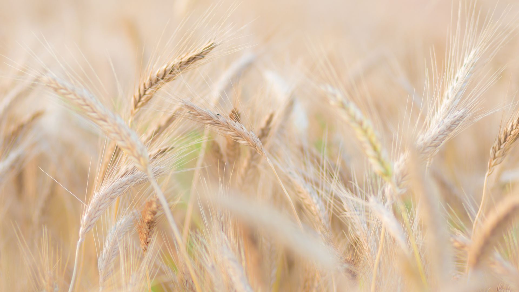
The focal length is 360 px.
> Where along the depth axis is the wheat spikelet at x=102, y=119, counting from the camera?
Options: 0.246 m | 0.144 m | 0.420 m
0.246 m
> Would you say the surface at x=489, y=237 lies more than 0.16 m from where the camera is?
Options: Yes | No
Yes
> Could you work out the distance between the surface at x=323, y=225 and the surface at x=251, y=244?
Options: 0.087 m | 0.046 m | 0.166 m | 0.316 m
0.087 m
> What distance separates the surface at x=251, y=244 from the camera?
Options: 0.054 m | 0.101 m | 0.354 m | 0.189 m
0.354 m
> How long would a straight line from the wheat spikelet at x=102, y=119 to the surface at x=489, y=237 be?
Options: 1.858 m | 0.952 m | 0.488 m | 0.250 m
0.250 m
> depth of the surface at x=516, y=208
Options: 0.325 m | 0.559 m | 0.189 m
0.189 m
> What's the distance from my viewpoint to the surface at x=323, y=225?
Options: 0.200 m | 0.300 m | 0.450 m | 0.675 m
0.300 m
